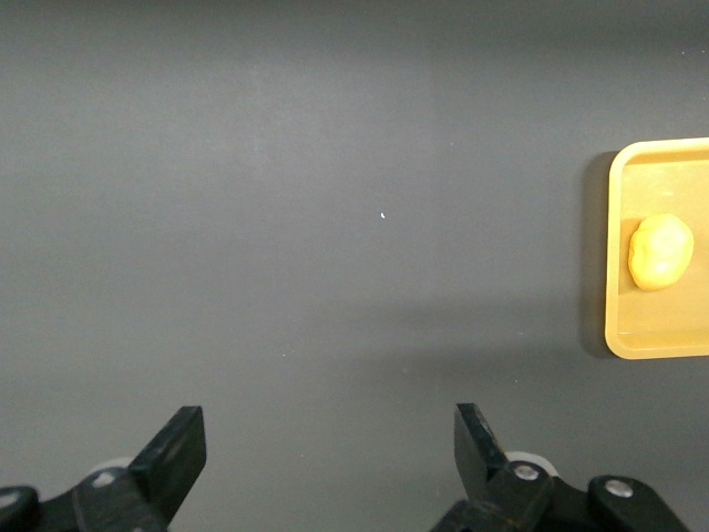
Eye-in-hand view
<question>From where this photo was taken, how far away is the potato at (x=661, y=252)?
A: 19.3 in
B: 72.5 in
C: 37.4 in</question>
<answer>A: 19.3 in</answer>
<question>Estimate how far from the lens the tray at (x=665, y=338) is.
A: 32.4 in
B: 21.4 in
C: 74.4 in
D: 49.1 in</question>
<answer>B: 21.4 in</answer>
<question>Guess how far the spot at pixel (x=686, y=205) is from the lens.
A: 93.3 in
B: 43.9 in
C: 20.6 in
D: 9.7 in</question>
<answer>C: 20.6 in</answer>
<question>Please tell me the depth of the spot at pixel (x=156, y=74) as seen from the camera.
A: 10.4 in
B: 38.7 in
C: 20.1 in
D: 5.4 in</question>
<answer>C: 20.1 in</answer>
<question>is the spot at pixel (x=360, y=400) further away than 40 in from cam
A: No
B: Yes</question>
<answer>A: No</answer>
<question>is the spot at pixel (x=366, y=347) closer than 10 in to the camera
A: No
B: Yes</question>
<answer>A: No</answer>
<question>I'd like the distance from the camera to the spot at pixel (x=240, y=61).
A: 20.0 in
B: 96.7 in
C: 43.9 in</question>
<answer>A: 20.0 in</answer>
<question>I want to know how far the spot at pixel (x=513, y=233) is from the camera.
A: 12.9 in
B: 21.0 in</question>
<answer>B: 21.0 in</answer>
